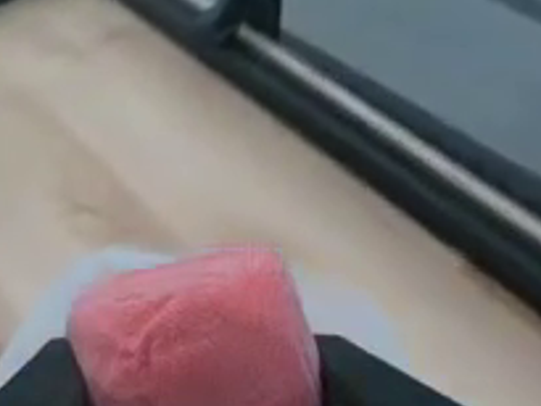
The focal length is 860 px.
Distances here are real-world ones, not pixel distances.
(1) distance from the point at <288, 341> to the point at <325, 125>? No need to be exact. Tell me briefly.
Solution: Around 38 cm.
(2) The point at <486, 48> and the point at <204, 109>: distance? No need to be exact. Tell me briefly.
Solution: 165 cm or so.
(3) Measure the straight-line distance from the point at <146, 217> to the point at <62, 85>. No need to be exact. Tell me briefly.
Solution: Estimated: 13 cm.
